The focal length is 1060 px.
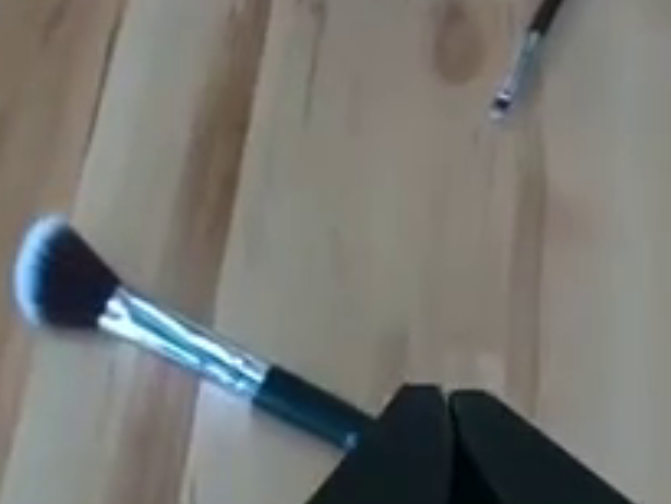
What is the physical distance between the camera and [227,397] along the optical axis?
0.28 metres

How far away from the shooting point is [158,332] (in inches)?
11.19

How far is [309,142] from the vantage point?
32.5 centimetres

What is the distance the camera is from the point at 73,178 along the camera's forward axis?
300mm

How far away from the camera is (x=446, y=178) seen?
13.10 inches

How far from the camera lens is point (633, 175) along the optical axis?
0.35 meters

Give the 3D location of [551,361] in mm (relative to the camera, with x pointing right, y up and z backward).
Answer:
(65, -33, -316)

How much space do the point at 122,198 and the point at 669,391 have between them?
0.569ft

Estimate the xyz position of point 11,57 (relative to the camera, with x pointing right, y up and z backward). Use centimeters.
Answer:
(-9.4, 5.7, -31.1)

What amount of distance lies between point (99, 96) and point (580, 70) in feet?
0.54

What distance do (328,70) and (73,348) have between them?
12.1 centimetres

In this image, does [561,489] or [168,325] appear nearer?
[561,489]

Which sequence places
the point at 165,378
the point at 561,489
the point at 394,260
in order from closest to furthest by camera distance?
the point at 561,489 → the point at 165,378 → the point at 394,260

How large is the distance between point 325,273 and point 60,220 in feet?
0.25

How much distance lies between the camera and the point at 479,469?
8.5 centimetres

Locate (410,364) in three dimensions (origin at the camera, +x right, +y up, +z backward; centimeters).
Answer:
(2.2, -3.2, -30.3)

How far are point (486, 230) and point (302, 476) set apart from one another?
9.8 centimetres

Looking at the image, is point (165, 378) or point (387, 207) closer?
point (165, 378)

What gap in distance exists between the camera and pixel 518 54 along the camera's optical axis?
36.2cm

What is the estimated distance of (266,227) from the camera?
0.31 metres

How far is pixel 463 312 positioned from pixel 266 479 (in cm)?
7.8

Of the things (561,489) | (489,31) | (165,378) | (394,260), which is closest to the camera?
(561,489)

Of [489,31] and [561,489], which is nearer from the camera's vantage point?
[561,489]
